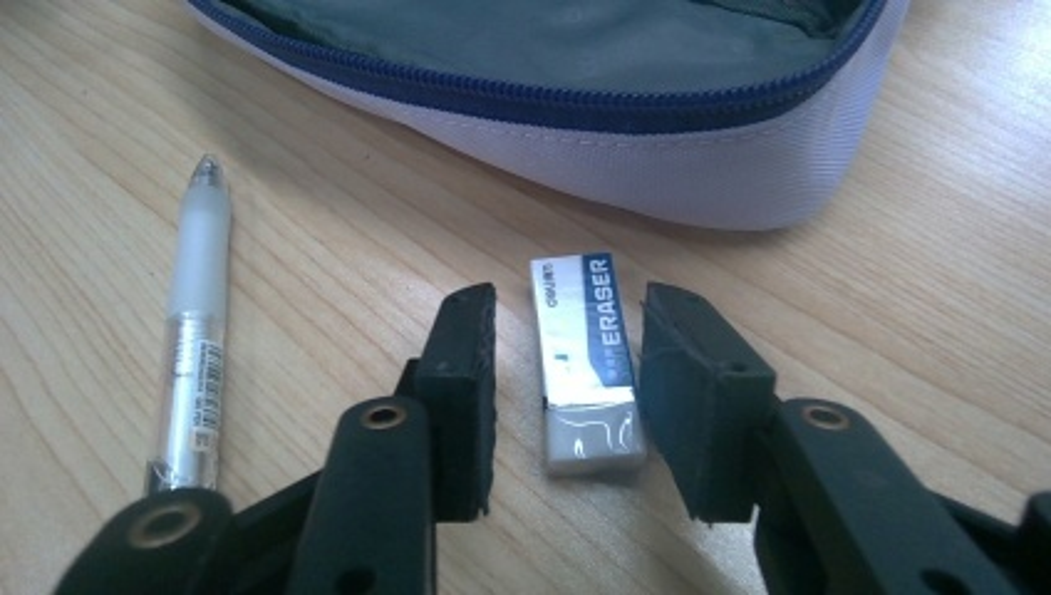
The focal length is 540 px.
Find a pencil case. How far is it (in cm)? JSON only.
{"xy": [677, 107], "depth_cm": 9.0}
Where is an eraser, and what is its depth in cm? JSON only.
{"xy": [596, 442], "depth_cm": 9.5}
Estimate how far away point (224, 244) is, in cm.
13.2
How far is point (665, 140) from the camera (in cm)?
9.5
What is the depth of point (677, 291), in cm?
9.0
